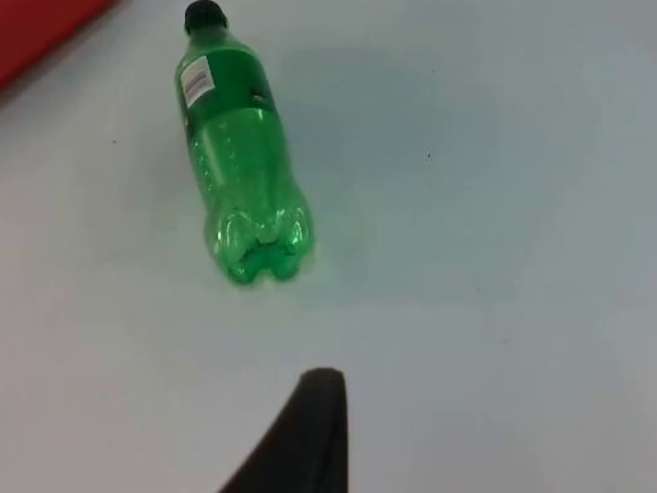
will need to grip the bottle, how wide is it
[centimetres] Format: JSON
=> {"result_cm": 5.6}
